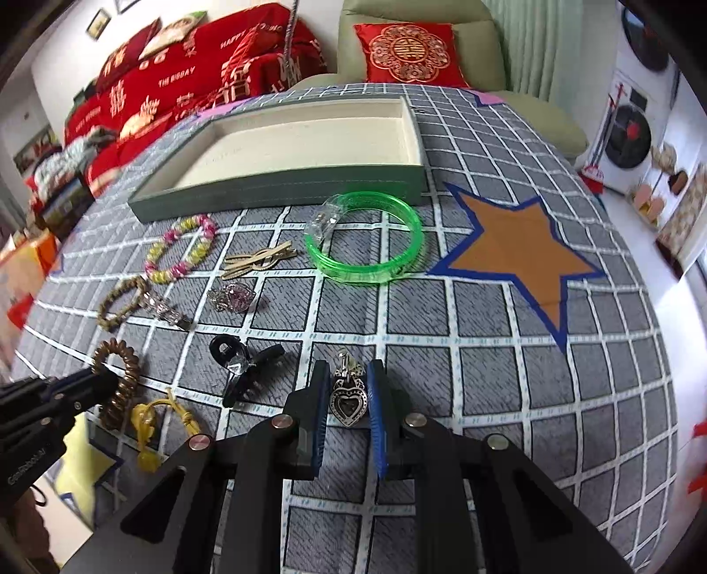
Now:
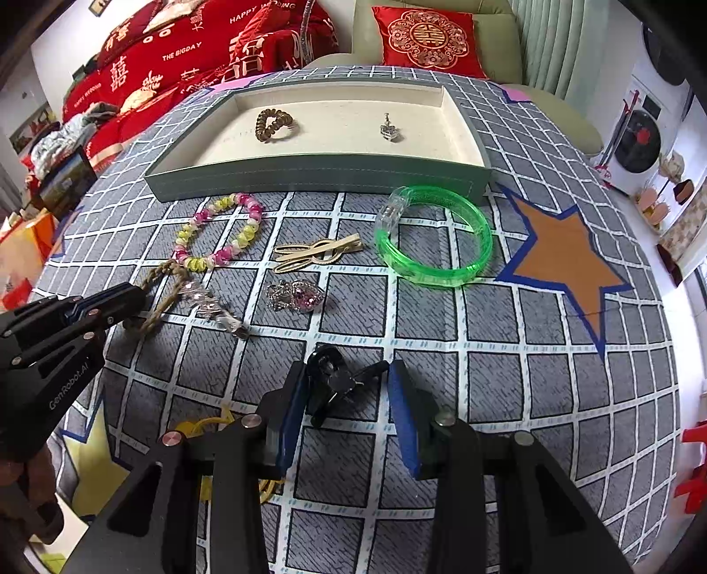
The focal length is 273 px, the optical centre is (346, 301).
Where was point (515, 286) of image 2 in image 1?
[449, 279]
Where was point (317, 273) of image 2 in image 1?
[255, 278]
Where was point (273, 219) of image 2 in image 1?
[226, 234]
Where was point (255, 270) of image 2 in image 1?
[207, 278]
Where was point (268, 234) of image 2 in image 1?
[221, 247]
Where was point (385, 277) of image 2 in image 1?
[312, 278]
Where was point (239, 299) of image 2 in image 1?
[192, 303]
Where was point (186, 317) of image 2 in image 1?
[151, 319]
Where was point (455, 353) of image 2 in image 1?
[373, 346]
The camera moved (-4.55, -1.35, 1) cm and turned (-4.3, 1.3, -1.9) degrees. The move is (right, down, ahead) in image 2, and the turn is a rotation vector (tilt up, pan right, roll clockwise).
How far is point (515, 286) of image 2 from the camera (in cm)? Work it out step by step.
Match in image 1: (449, 279)
Lens distortion: too large to triangulate
Depth by eye ~ 14.5 cm
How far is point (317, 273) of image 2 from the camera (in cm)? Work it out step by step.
Match in image 1: (255, 278)
Lens distortion: small
Without the rotation = (255, 278) rotated by (4.3, -1.3, 1.9) degrees = (248, 254)
Shift in x = 248 - 317 = -69 px
Pixels from centre = 248 - 346 = -98 px
Depth = (focal length * move right - pixels from centre * move ahead) / shift = (273 * (-4.55) - (-98) * 1) / (-69) = (-1242.15 - (-98)) / (-69) = -1144.15 / (-69) = 16.6 cm
